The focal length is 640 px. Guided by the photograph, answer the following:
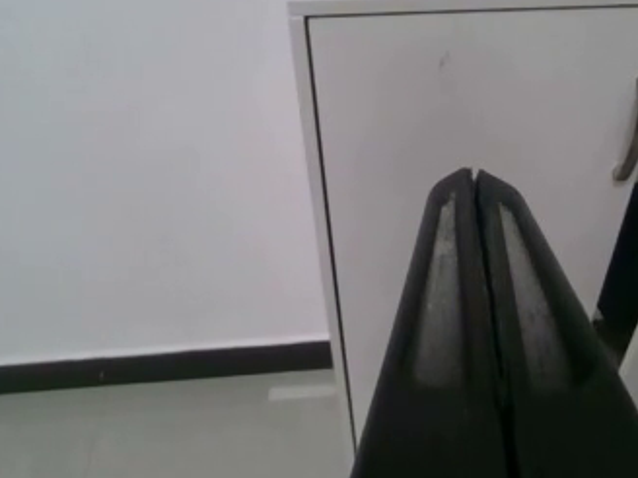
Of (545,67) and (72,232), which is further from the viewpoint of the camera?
(72,232)

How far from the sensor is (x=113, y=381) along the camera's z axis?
1037mm

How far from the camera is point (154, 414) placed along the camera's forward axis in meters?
1.008

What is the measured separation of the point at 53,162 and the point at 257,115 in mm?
238

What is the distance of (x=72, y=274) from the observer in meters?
0.892

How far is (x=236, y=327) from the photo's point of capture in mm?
970

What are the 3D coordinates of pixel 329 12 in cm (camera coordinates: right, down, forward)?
(0.6, -12.3, 34.6)

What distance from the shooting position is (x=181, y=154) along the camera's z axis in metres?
0.753

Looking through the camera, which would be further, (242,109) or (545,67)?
(242,109)

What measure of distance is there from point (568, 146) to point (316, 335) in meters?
0.622

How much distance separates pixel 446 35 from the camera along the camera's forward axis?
360 millimetres

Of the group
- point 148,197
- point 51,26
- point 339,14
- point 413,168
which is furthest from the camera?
point 148,197

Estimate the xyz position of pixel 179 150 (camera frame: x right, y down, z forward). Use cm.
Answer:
(-15.3, -10.0, 75.1)

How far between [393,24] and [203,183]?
0.467m

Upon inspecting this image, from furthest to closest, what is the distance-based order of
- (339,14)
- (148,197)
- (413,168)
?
(148,197), (413,168), (339,14)

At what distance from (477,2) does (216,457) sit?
0.789m

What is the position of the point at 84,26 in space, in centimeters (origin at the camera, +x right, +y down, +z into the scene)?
(-22.3, -20.7, 65.3)

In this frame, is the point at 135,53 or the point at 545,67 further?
the point at 135,53

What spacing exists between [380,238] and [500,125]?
12.2cm

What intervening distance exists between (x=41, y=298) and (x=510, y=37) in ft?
2.499

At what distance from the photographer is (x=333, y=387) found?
100.2cm

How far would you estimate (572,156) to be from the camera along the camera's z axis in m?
0.425

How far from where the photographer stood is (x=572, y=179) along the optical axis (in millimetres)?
441
